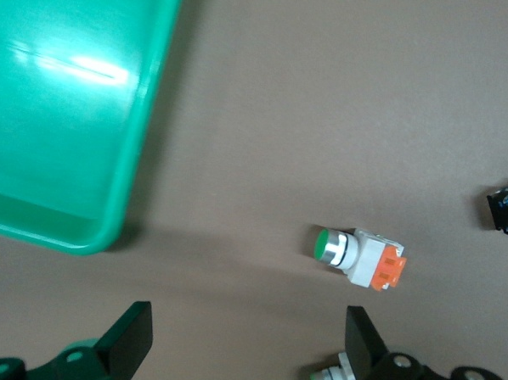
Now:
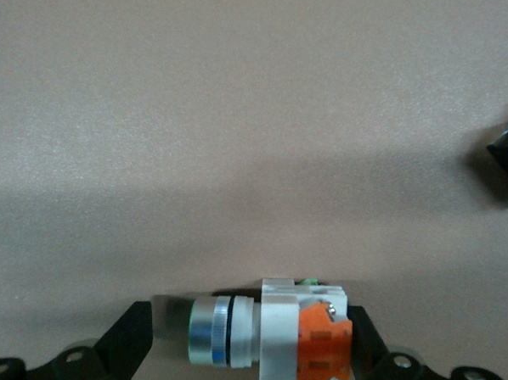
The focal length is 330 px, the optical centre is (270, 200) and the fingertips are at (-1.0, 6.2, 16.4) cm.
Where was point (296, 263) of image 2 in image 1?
[376, 225]
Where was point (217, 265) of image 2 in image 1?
[336, 214]
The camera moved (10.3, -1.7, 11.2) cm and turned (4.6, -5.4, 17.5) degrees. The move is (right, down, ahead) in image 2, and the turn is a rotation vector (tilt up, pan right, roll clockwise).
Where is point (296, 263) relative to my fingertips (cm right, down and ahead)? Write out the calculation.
Same point in image 1: (376, 225)
Lens distortion: small
With the camera's turn undone = (376, 225) rotated by (-4.6, 5.4, -17.5) degrees = (419, 213)
Shift in x = 419 - 296 = 123 px
Pixels from centre = 419 - 270 = 149 px
Depth = (focal length · move right - pixels from centre · move ahead) / shift = (330 · 10.3 - 149 · 11.2) / 123 = (3399 - 1668.8) / 123 = 1730.2 / 123 = 14.1 cm
Right of the camera = (x - centre x) · depth / focal length = (296 - 270) · 14.1 / 330 = 1.1 cm
Down from the camera = (y - centre y) · depth / focal length = (263 - 200) · 14.1 / 330 = 2.7 cm
From the fingertips = (right, down, depth) - fingertips = (1.1, 2.7, 14.1) - (-1.0, 6.2, 16.4) = (2.1, -3.5, -2.3) cm
Would closing now pinch that exact spot? no
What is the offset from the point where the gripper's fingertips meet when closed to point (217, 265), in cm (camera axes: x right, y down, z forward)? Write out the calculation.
Same point in image 1: (336, 214)
Lens distortion: small
With the camera's turn undone = (336, 214) rotated by (-4.6, 5.4, -17.5) degrees = (374, 215)
Shift in x = 374 - 217 = 157 px
Pixels from centre = 374 - 270 = 104 px
Depth = (focal length · move right - pixels from centre · move ahead) / shift = (330 · 10.3 - 104 · 11.2) / 157 = (3399 - 1164.8) / 157 = 2234.2 / 157 = 14.2 cm
Right of the camera = (x - centre x) · depth / focal length = (217 - 270) · 14.2 / 330 = -2.3 cm
Down from the camera = (y - centre y) · depth / focal length = (265 - 200) · 14.2 / 330 = 2.8 cm
From the fingertips = (right, down, depth) - fingertips = (-2.3, 2.8, 14.2) - (-1.0, 6.2, 16.4) = (-1.3, -3.4, -2.2) cm
Would closing now pinch that exact spot? no
